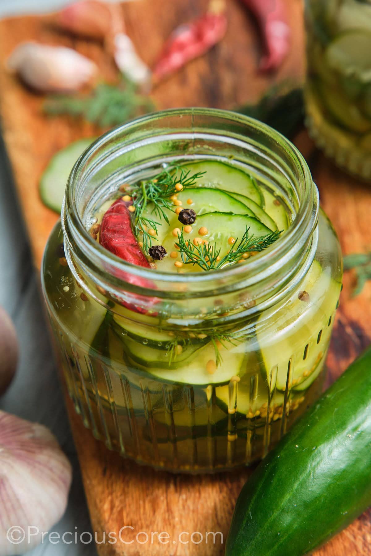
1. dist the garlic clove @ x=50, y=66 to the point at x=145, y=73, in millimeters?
39 millimeters.
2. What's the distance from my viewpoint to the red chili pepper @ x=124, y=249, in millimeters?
254 millimeters.
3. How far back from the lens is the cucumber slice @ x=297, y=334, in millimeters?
255 millimeters.
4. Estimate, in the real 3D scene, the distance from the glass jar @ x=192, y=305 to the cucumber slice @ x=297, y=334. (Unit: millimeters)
33 millimeters.
